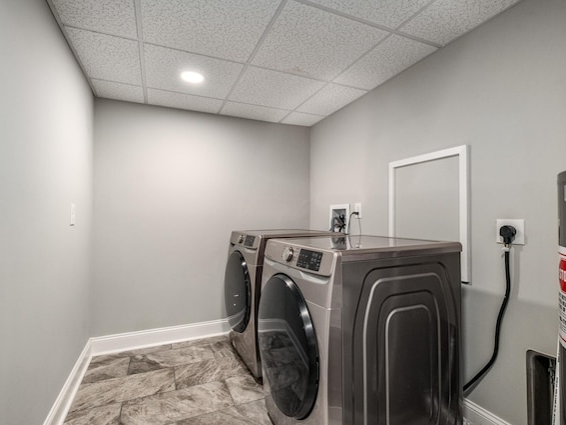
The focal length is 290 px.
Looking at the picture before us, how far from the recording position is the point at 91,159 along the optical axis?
7.83 ft

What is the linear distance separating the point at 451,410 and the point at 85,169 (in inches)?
107

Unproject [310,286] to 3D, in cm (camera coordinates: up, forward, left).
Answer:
(-30, 117, -12)

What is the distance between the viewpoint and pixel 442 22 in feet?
4.81

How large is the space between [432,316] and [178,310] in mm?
2232

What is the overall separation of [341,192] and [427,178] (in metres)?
0.97

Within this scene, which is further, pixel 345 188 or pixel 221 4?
pixel 345 188

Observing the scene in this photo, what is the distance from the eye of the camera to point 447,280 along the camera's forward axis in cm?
134

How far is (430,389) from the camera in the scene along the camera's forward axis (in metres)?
1.27

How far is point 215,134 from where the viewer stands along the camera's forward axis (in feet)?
9.43

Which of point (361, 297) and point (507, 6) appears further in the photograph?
point (507, 6)

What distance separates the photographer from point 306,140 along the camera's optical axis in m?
3.28

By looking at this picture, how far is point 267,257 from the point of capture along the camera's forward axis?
5.40 feet

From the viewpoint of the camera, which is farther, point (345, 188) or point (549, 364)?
point (345, 188)

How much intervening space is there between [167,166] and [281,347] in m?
2.01

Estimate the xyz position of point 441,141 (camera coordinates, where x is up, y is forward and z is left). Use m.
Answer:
(0.42, 1.69, -0.95)

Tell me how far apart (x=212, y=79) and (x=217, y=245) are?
1.50 meters

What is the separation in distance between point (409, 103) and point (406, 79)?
0.18 m

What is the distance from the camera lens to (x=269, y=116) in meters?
2.94

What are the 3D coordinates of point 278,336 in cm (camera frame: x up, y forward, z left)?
(-60, 139, 2)

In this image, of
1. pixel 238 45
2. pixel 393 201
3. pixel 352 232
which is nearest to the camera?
pixel 238 45

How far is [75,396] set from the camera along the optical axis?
73.6 inches

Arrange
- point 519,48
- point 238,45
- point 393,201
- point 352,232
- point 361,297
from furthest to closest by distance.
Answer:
point 352,232 > point 393,201 > point 238,45 > point 519,48 > point 361,297
